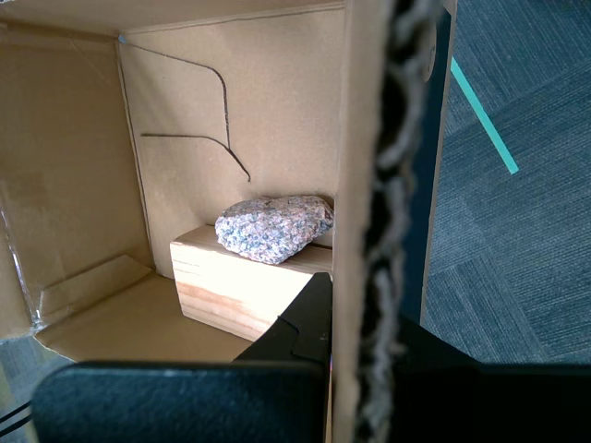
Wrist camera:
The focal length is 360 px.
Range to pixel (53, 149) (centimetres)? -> Depth: 23.6 centimetres.
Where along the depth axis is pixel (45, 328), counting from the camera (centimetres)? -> Depth: 24.9 centimetres.
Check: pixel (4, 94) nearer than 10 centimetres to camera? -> no
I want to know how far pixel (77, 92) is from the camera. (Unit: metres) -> Maybe 0.242 metres.
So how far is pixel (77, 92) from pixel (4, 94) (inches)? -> The distance is about 1.6 inches.
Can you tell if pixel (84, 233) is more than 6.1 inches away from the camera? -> yes
